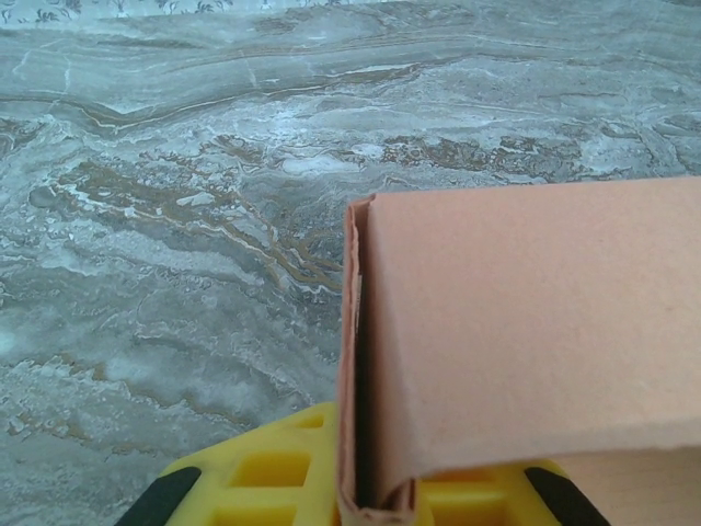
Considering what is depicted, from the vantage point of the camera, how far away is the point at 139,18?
12.17 inches

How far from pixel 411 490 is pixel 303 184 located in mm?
174

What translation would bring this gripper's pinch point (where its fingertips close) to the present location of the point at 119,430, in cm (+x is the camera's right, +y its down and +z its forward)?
(-7.5, 1.7, 4.0)

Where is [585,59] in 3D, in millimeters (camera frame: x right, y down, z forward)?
(182, -161, 337)

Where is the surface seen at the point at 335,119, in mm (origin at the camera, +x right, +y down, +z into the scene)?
(-12, -83, 250)

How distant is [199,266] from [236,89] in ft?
0.45

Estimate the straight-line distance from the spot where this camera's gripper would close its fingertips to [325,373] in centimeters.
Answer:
5.9

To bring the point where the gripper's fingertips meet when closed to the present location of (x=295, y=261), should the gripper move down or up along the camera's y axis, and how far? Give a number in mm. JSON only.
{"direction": "up", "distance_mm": 36}

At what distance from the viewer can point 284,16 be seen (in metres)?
0.33

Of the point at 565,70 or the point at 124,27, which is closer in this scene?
the point at 124,27

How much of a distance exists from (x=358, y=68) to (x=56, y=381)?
9.85 inches

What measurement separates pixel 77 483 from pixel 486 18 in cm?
42.0

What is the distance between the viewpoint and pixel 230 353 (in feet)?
0.50

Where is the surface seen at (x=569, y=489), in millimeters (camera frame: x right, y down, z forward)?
(29, 30, 57)

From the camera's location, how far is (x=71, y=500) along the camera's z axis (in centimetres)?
12.0

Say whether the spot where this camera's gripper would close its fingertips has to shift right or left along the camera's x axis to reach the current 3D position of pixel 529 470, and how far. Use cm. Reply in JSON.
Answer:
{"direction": "right", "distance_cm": 2.4}

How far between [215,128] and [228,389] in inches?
5.93

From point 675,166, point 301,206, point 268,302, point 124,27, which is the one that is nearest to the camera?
point 268,302

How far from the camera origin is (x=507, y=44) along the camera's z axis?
0.34 m

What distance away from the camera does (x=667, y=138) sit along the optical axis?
273 mm

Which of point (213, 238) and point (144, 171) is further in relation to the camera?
point (144, 171)

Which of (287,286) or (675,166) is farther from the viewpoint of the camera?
(675,166)

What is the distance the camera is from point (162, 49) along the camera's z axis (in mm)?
284

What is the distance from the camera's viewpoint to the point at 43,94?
9.39 inches

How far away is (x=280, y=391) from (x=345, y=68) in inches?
8.97

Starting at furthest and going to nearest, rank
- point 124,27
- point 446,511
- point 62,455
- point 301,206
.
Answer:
point 124,27 > point 301,206 > point 62,455 > point 446,511

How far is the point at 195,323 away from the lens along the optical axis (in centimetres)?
15.8
